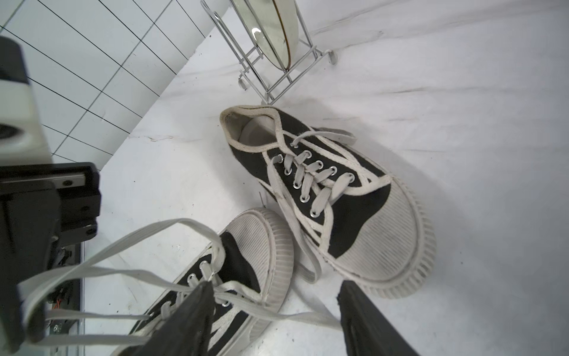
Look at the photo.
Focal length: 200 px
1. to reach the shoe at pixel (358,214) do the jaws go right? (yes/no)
yes
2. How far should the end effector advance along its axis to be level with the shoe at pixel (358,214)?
Approximately 2.8 inches.
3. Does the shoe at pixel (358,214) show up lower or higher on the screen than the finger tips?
Higher.
